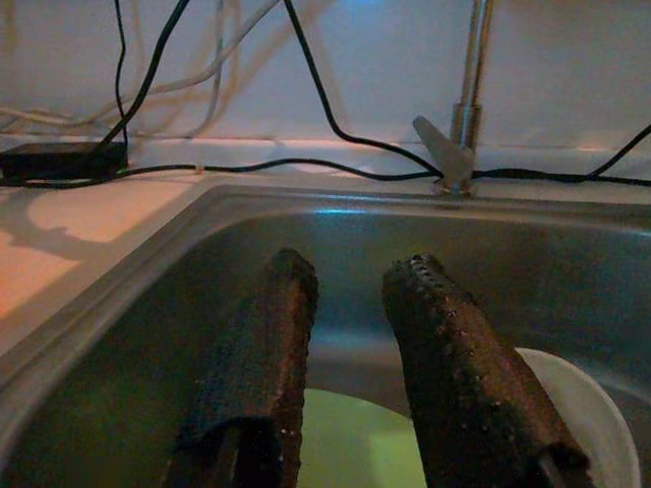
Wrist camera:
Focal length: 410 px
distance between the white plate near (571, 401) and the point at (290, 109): 38.3 centimeters
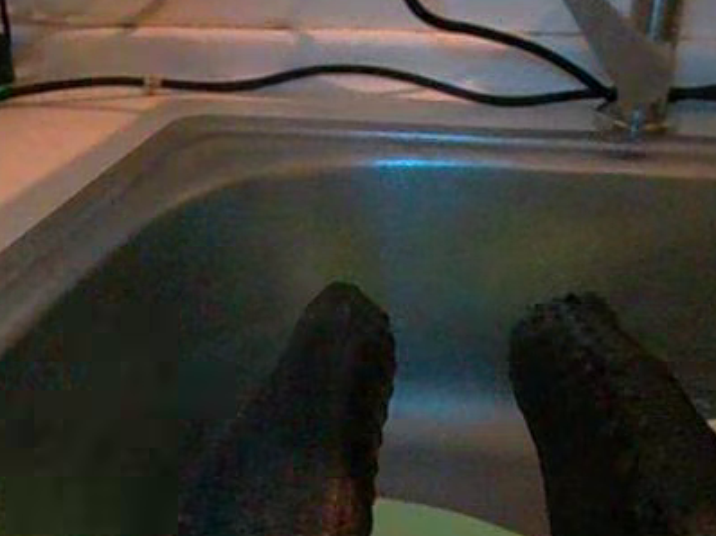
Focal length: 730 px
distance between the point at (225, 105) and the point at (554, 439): 39.0 centimeters
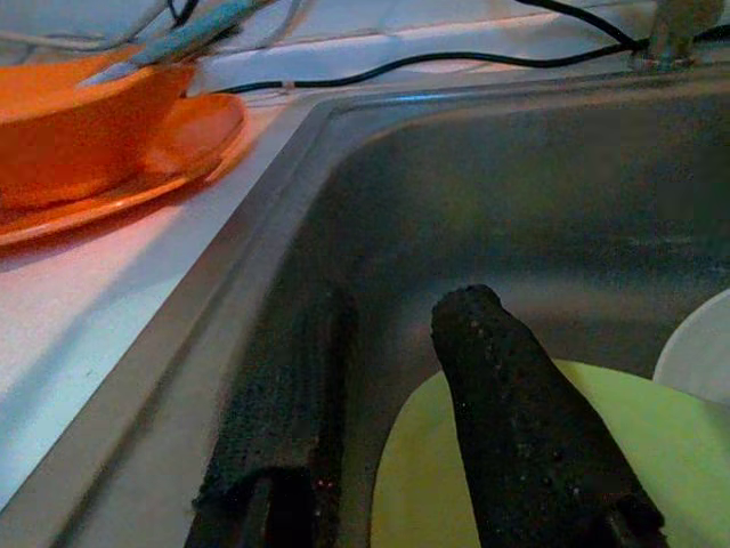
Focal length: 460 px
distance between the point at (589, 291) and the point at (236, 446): 36.7 centimeters
